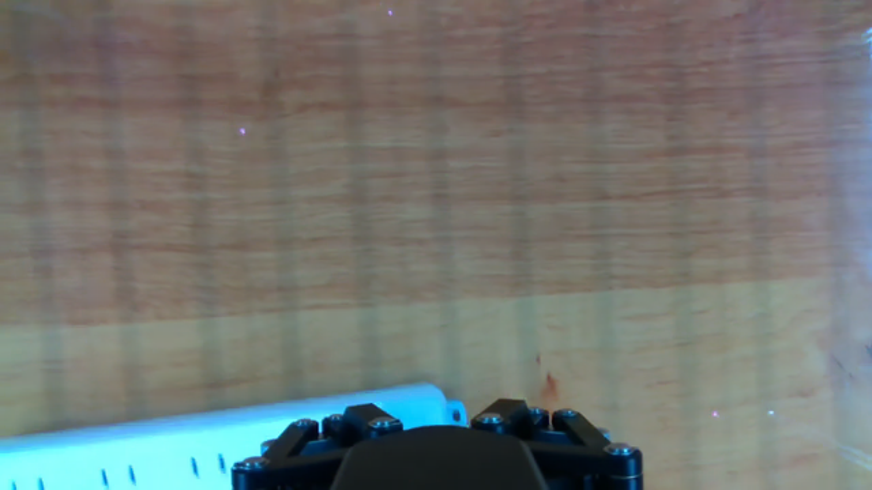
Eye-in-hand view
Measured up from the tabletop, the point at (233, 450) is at twenty-nine millimetres.
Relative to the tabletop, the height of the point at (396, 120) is zero millimetres.
